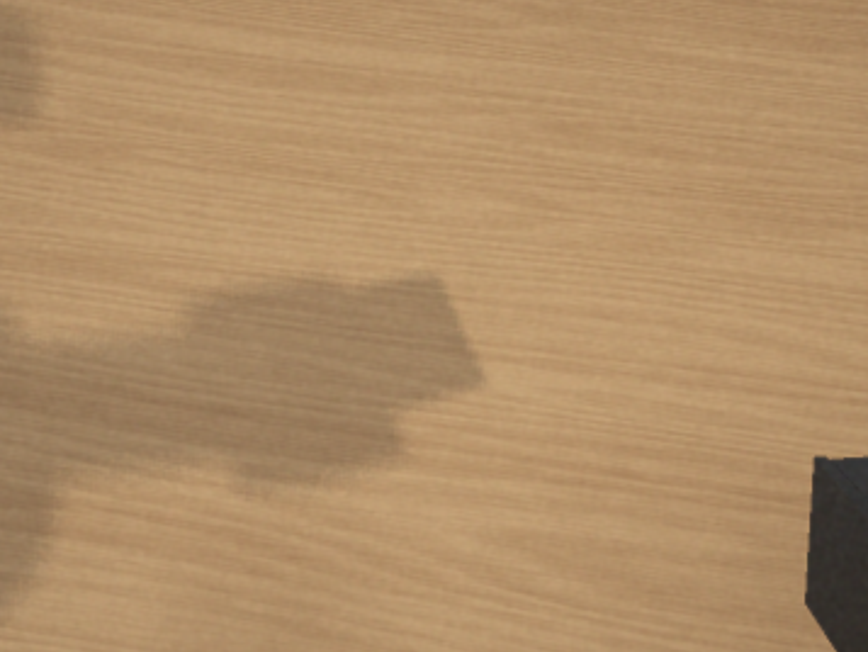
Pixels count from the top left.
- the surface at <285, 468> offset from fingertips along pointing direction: 77 mm.
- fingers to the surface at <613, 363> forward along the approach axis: 96 mm.
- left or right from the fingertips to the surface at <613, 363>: Right.
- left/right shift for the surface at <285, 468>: 26 mm left.
